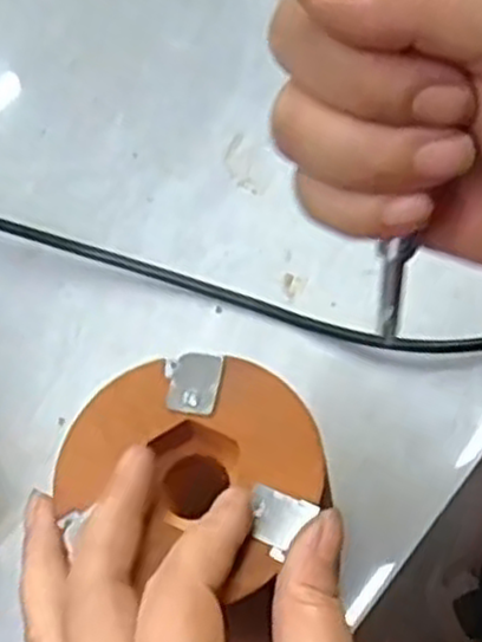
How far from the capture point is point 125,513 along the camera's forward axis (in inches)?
9.30

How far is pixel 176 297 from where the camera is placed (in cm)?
40.1

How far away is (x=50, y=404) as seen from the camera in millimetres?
389

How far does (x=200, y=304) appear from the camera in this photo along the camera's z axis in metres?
0.398

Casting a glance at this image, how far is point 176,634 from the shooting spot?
8.08 inches

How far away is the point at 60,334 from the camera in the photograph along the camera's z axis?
405mm

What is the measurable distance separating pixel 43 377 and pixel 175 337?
60mm

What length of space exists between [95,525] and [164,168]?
0.815 feet

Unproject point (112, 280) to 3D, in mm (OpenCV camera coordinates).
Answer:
(-57, -17, 410)

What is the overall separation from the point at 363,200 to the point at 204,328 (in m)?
0.203

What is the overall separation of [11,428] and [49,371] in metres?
0.030

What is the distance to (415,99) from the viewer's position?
0.606 feet

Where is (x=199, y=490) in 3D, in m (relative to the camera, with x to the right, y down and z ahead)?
(-0.014, 0.058, 0.299)

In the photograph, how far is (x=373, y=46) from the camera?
17.9cm

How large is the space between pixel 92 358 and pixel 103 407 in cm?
12.7

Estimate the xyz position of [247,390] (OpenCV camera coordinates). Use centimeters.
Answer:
(0.3, 2.2, 26.8)

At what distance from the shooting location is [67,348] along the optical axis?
0.402m
